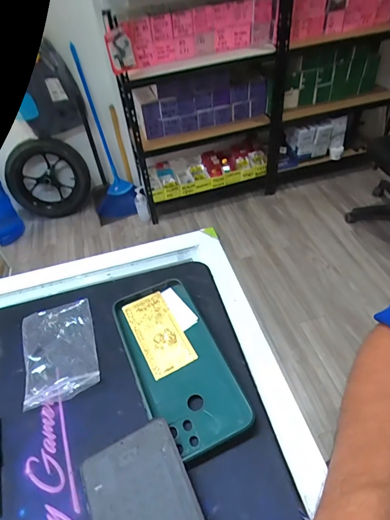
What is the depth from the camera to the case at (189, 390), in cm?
32.4
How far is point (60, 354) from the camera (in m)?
0.336
